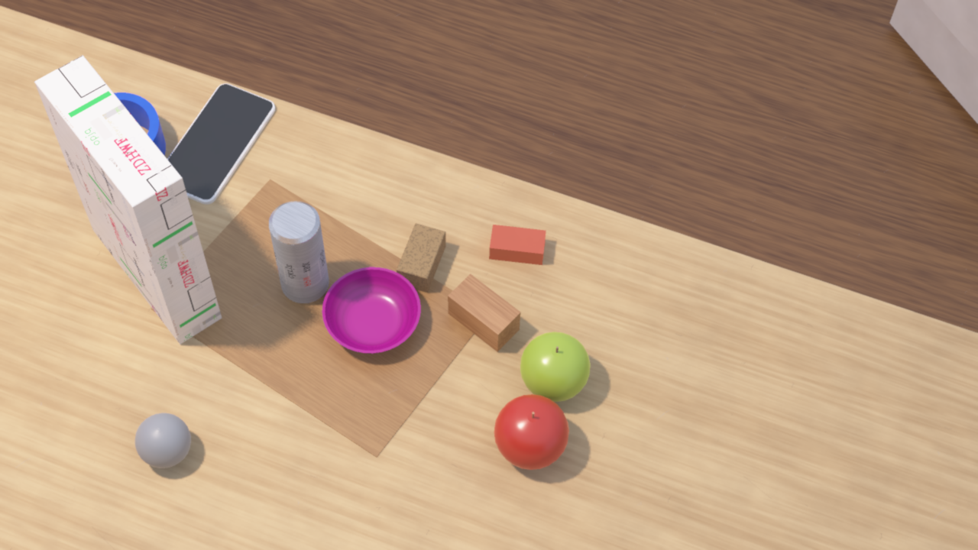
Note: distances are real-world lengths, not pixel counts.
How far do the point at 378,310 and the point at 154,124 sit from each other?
344mm

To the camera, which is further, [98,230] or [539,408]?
[98,230]

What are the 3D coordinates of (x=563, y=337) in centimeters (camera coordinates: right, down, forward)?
(7.8, 6.5, 160.4)

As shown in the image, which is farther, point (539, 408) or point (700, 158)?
point (700, 158)

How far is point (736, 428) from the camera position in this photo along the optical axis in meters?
1.62

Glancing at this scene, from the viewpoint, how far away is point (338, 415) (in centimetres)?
162.2

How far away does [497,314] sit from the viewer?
1.64 meters

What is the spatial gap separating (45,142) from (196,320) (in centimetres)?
32.6

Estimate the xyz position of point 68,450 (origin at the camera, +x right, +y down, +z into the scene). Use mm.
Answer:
(-440, 183, 1599)

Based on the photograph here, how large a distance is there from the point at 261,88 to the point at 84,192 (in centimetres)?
107.6

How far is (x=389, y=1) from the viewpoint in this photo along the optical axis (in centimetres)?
277.7

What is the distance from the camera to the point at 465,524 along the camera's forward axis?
156.5 cm

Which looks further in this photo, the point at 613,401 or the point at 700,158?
the point at 700,158

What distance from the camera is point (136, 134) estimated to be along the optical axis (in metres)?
1.46

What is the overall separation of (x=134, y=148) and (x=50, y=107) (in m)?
0.11

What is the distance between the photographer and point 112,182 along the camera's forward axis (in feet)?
4.73

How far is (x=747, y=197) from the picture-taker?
2.58 meters
